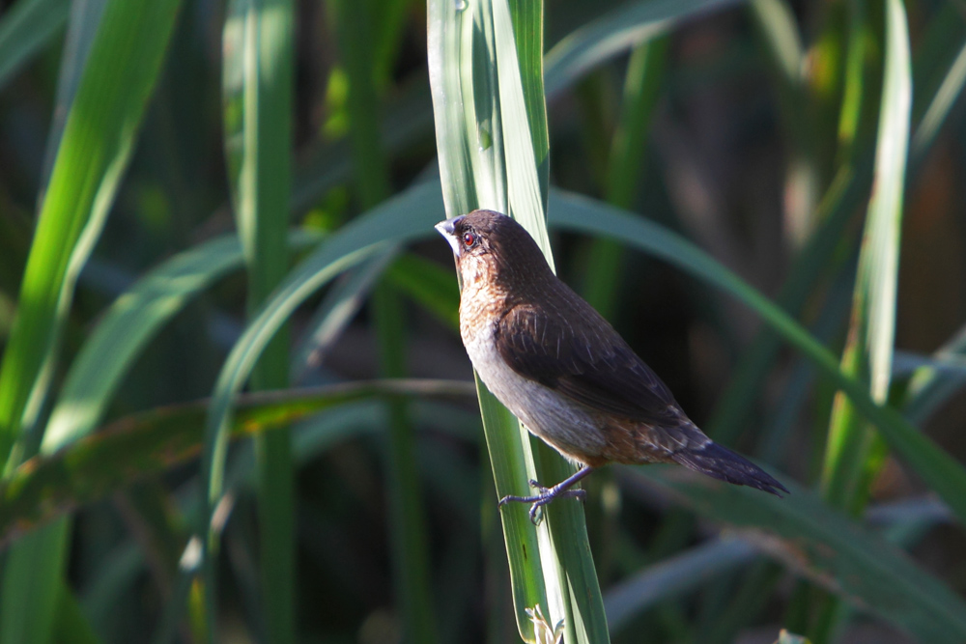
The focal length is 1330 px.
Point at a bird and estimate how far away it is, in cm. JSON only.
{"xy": [569, 366], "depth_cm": 31.8}
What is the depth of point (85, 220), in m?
0.373
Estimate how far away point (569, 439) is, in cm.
31.2
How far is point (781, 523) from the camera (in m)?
0.388
